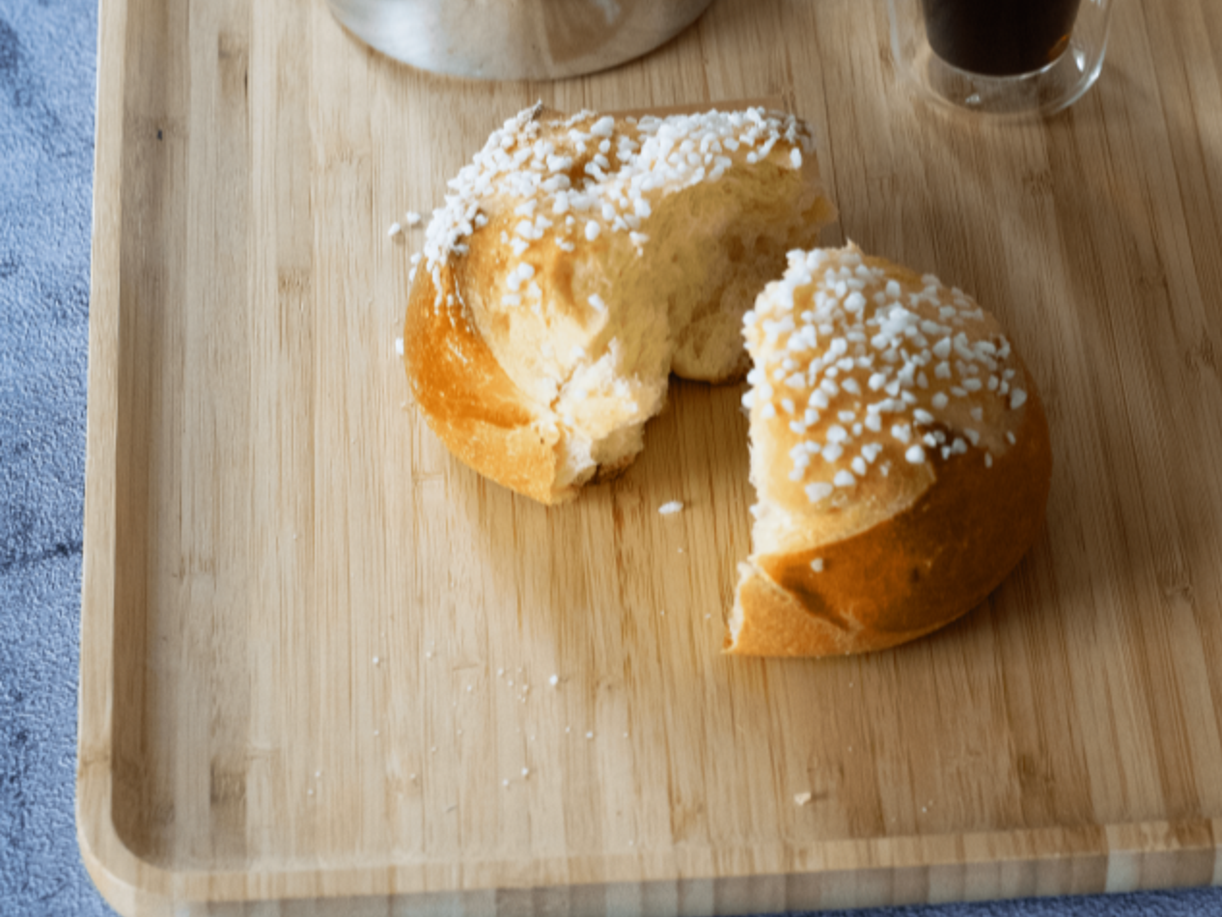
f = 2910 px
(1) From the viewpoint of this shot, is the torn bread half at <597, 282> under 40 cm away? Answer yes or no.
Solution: no
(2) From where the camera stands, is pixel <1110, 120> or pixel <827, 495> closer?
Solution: pixel <827, 495>
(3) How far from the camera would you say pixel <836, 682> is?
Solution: 57.0 cm
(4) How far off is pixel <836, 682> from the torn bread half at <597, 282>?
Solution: 9.2 cm
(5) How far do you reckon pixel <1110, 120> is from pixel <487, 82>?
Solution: 14.1 cm
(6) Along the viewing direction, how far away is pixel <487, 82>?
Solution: 65.5 cm
